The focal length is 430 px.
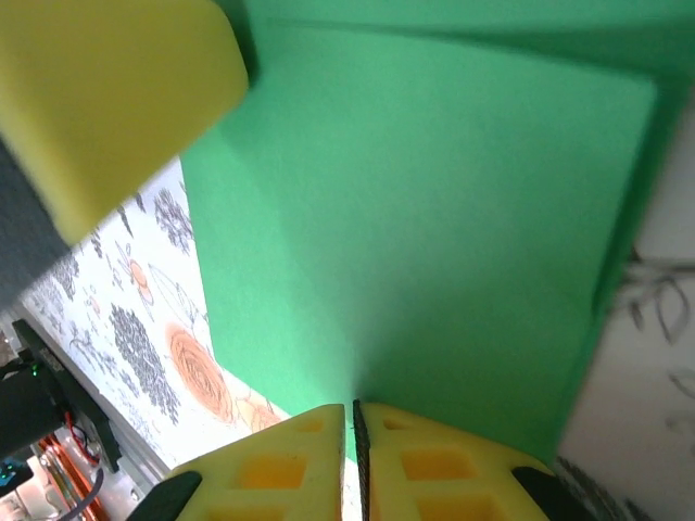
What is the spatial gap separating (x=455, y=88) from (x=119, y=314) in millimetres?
185

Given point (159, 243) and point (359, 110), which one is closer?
point (359, 110)

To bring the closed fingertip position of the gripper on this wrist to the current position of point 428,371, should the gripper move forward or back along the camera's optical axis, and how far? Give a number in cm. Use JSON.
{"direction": "back", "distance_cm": 1.9}

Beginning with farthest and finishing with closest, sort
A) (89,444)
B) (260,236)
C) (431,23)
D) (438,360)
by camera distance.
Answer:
(89,444)
(260,236)
(438,360)
(431,23)

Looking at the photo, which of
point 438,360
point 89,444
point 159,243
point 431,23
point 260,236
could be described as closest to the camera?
point 431,23

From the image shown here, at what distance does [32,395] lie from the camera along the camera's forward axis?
35.7 centimetres

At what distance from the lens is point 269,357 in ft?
0.362

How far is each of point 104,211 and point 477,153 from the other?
4.8cm

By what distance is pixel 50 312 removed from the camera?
1.006 ft

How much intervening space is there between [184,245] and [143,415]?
0.163 meters

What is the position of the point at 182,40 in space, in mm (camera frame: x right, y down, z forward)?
(-24, -32, 61)

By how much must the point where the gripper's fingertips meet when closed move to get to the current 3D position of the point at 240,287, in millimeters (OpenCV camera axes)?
(-29, -29, 13)

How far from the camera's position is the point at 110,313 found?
200 millimetres

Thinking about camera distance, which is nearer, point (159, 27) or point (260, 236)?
point (159, 27)

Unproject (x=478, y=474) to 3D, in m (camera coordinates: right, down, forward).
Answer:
(0.019, 0.032, 0.062)

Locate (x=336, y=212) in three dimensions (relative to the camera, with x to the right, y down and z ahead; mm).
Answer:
(-3, -8, 74)

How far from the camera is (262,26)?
0.225 ft

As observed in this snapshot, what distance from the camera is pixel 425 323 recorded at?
71 mm

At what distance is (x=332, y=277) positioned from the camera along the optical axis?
0.268 ft

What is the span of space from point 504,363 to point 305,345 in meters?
0.048

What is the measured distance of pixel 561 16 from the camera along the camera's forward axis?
43mm

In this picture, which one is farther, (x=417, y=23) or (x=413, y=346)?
(x=413, y=346)

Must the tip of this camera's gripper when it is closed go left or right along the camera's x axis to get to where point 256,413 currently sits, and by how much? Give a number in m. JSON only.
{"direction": "left", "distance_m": 0.030}

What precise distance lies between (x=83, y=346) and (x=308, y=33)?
11.34 inches

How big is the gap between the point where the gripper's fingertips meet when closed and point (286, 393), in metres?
0.027

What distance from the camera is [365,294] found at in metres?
0.078
